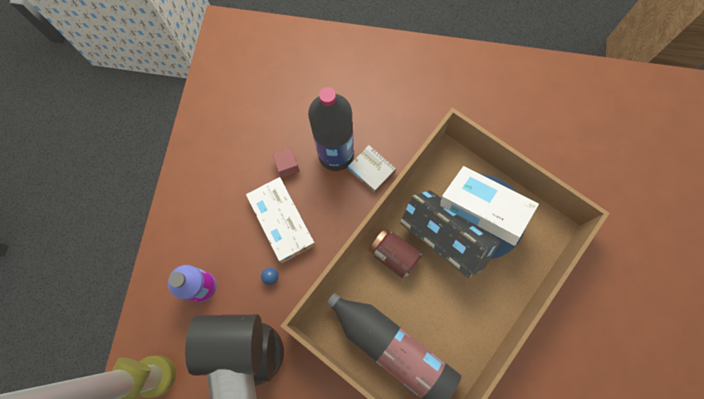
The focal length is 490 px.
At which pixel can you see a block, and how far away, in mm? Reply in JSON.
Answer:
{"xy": [286, 162], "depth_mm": 1142}

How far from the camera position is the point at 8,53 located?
6.972 feet

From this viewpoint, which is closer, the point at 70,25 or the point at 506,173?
the point at 506,173

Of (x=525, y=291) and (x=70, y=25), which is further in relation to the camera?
(x=70, y=25)

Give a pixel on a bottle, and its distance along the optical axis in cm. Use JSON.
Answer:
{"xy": [395, 349], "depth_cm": 98.6}

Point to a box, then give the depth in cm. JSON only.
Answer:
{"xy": [281, 220], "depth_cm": 111.5}

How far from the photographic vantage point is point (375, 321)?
1.006 meters

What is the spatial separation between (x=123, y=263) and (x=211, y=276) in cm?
95.8

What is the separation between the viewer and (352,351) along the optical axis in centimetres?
107.1

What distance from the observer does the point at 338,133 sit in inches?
38.09

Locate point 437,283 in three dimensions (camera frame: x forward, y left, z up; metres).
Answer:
(1.106, -0.195, -0.191)

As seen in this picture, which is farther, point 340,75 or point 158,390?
point 340,75

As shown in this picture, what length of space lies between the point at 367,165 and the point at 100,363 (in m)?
1.324

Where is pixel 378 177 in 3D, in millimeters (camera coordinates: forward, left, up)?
(1150, -62, 52)

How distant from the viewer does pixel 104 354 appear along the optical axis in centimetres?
178.5

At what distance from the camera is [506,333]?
1074mm

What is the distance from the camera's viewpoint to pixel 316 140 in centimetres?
103.6

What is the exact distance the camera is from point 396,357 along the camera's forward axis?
98.3 centimetres

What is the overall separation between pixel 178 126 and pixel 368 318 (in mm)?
671

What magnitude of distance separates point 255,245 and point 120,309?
98.7 cm
